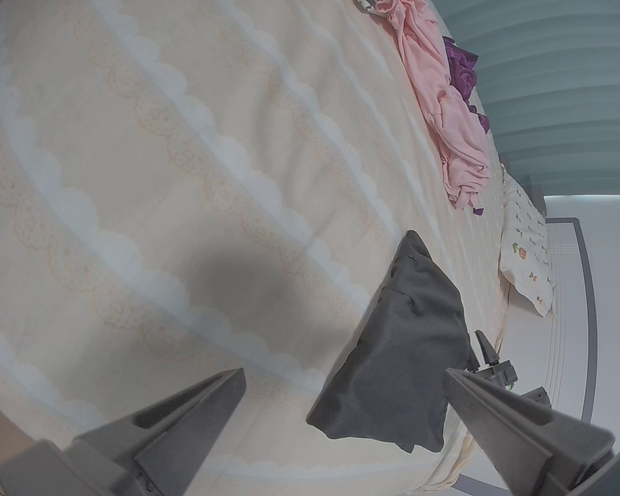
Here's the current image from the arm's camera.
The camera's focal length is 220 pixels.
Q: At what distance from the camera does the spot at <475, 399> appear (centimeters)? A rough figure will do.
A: 5 centimeters
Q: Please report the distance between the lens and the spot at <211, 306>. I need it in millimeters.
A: 107 millimeters
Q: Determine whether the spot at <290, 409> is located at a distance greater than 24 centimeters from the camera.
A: No
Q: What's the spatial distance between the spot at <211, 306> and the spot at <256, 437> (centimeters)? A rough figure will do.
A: 9 centimeters
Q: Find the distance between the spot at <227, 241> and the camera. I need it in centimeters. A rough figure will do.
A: 11 centimeters
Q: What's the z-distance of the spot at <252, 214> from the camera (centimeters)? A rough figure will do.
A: 12 centimeters
